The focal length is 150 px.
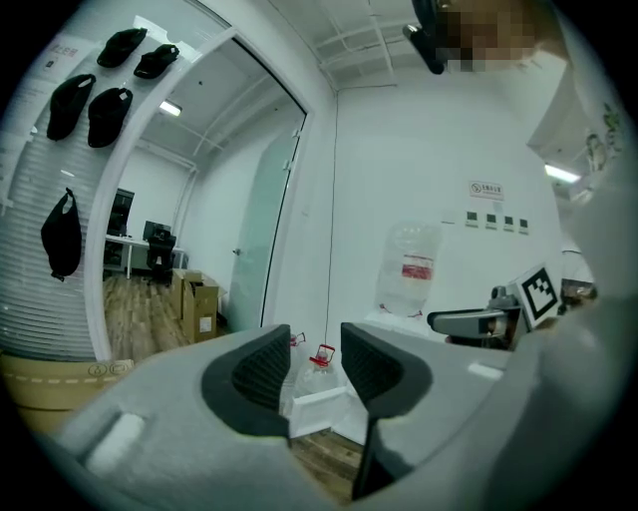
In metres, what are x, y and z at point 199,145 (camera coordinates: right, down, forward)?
(-2.588, -2.348, 2.332)

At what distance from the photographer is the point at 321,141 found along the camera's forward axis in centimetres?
121.8

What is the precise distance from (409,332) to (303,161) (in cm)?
129.9

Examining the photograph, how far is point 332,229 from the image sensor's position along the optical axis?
1.100 meters

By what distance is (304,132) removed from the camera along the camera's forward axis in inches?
41.27

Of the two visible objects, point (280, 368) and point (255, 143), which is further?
point (255, 143)

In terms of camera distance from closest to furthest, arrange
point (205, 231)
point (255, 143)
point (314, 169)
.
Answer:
point (314, 169), point (255, 143), point (205, 231)

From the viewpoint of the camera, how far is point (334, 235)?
1.086 metres

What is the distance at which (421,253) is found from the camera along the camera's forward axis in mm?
598

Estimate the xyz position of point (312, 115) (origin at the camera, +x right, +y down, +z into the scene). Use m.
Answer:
(-0.059, -1.259, 1.089)

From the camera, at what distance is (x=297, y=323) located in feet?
3.684

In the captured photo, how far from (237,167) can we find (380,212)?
7.743ft

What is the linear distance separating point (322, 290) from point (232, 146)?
10.882 feet

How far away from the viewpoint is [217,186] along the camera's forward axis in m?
2.338

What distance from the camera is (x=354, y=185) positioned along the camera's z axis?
41.95 inches

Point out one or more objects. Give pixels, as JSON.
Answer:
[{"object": "white door", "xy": [321, 410]}]

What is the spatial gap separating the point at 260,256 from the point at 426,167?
1.357m

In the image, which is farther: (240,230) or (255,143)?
(255,143)
